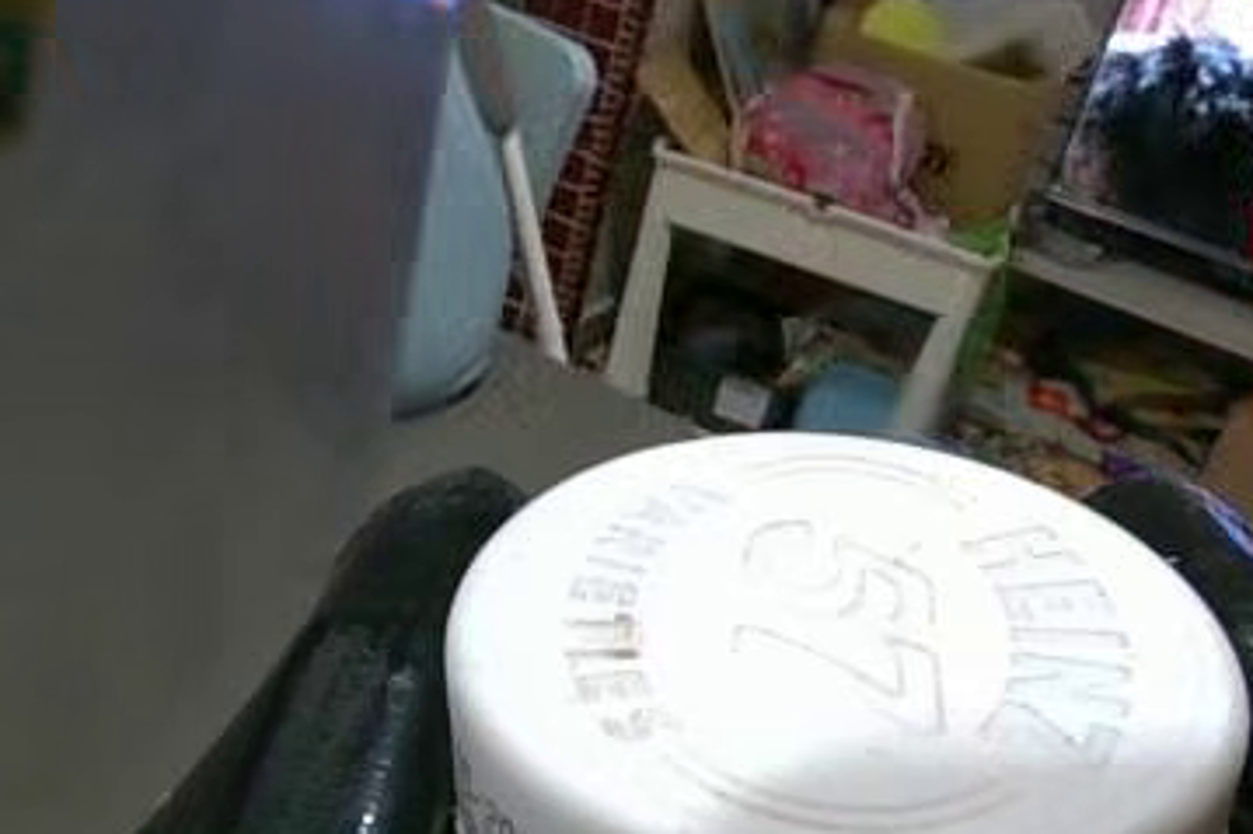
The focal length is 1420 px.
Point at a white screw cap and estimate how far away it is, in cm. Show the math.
Pixel: (849, 762)
Opposite edges: (458, 820), (1226, 820)
Apparent size = 1226 - 458 = 768 px
Physical size ~ 3.4 cm
Distance = focal length * physical size / apparent size = 1420 * 3.4 / 768 = 6.3 cm
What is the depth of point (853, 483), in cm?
7.6
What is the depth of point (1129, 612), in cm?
6.8
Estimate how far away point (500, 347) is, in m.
1.126
